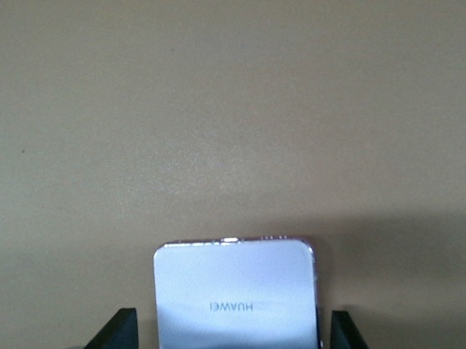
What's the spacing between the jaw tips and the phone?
0.020 meters
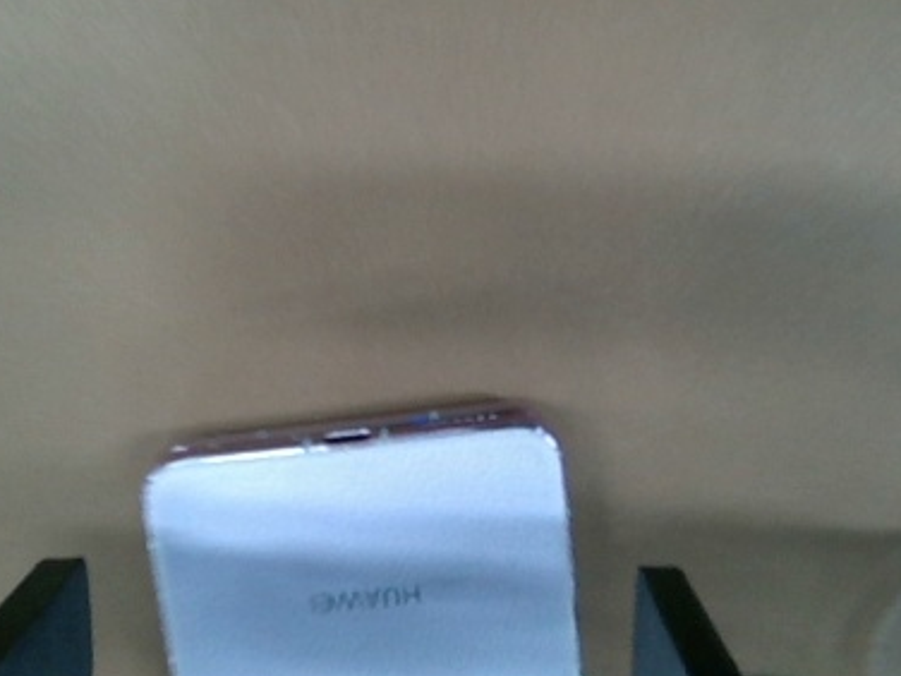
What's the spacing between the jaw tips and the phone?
0.009 meters
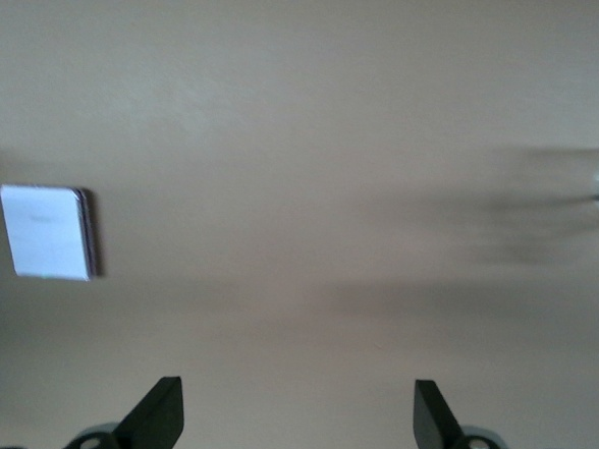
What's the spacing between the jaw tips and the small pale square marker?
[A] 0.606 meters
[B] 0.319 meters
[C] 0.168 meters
B
